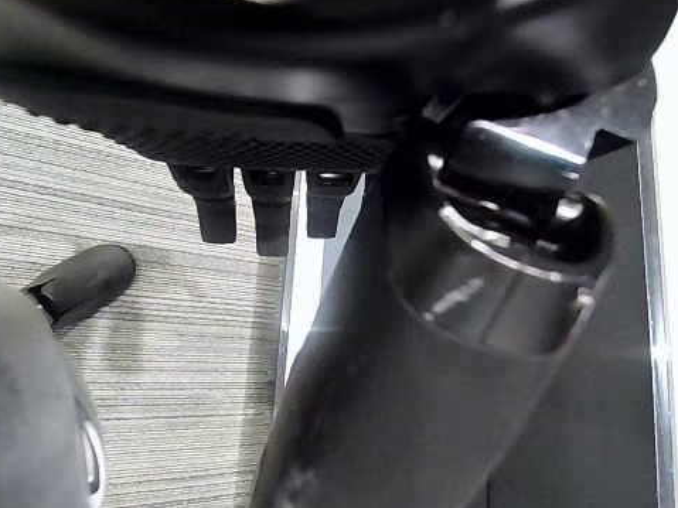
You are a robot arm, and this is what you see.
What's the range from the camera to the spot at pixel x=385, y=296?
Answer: 65 millimeters, roughly.
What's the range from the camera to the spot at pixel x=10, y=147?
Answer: 495 millimeters, roughly.
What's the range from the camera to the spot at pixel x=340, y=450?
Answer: 79 millimeters, roughly.
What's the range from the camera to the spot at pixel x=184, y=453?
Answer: 560 millimeters, roughly.
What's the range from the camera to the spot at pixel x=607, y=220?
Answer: 65 millimeters, roughly.
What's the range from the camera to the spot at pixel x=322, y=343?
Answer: 80 millimeters, roughly.
